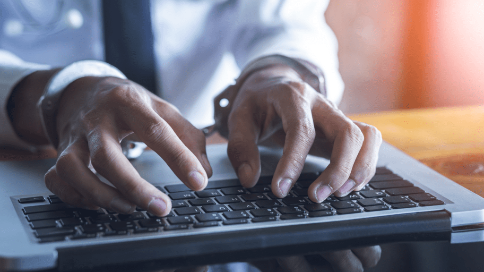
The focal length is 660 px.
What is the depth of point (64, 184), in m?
0.432
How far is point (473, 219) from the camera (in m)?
0.426
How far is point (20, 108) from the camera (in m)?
0.633
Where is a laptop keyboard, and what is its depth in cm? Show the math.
Pixel: (218, 208)
Edge pixels: (29, 222), (442, 202)
Apparent size = sqrt((442 - 29)^2 + (222 - 202)^2) = 413 px
Real size ≈ 26.5 cm
Depth = focal length * real size / apparent size = 660 * 26.5 / 413 = 42.3 cm
